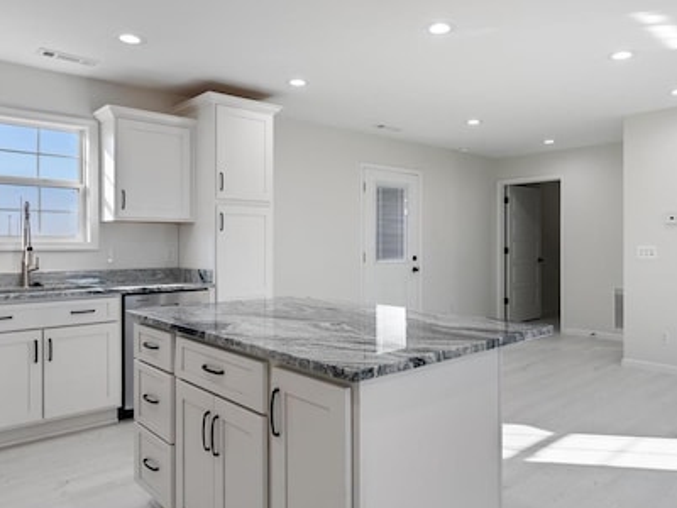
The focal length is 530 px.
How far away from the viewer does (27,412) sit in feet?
11.3

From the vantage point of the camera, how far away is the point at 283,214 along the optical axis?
543 cm

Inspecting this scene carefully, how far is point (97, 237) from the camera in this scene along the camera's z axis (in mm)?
4287

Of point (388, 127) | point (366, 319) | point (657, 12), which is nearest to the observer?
point (366, 319)

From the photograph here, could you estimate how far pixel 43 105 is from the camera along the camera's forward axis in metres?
4.07

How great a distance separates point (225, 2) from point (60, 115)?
6.47 ft

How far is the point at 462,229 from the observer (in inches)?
286

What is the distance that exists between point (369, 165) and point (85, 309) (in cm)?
351

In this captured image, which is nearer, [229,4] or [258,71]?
[229,4]

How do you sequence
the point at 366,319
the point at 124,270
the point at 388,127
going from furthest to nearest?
1. the point at 388,127
2. the point at 124,270
3. the point at 366,319

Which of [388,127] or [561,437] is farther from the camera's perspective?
[388,127]

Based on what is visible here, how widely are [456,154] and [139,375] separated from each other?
5.62m

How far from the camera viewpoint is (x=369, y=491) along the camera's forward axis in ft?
4.67

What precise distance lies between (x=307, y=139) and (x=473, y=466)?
174 inches

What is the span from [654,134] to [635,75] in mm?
1299

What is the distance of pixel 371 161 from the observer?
6188mm

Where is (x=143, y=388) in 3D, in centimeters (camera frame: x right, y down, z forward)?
(-86, 60, 246)

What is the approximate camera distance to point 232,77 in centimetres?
415

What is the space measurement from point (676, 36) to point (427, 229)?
13.0 feet

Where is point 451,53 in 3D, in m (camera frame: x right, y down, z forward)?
(0.76, -1.34, 3.50)

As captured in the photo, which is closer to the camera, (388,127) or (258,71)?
(258,71)

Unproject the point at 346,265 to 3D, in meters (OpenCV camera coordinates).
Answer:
(0.10, 0.12, 5.98)

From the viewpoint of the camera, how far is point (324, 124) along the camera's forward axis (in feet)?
18.8
